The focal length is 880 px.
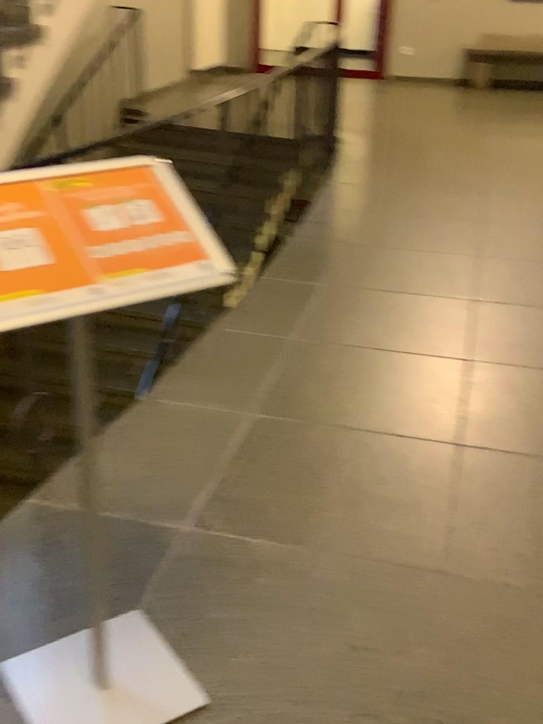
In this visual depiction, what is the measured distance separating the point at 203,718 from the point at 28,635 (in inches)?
18.1

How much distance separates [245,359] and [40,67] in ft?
4.82

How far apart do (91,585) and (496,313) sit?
2.35 meters

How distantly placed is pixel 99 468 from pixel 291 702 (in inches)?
40.6

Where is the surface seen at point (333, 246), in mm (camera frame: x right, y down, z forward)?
(324, -604, 4625)

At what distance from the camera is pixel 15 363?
2.52 meters

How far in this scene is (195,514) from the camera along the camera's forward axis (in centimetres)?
245

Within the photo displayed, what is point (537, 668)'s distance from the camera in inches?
77.2

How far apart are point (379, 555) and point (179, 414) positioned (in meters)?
0.93

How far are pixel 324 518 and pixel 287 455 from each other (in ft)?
1.11

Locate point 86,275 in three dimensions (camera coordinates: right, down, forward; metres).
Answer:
(-0.29, -0.14, 1.39)

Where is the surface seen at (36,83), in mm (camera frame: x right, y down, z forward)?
(-952, -1127, 3535)

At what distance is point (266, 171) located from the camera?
463cm

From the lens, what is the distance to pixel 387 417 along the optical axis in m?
2.98

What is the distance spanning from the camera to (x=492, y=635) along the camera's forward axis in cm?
205

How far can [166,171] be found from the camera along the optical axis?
5.24ft

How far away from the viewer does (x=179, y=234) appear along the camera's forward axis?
4.97 ft

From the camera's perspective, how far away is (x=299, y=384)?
125 inches
